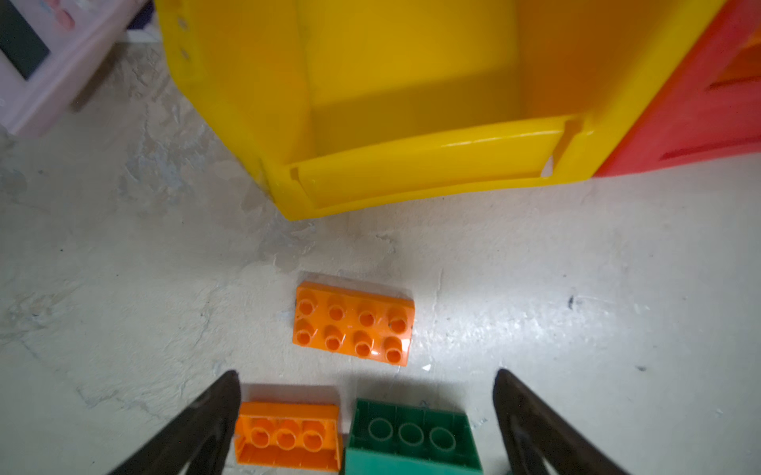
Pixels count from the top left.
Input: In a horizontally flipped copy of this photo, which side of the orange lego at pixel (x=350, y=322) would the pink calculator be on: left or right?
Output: right
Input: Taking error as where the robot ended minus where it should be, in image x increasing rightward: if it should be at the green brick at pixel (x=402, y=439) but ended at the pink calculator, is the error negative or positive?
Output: negative
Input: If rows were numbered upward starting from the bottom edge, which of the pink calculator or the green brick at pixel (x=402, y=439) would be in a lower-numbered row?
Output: the green brick
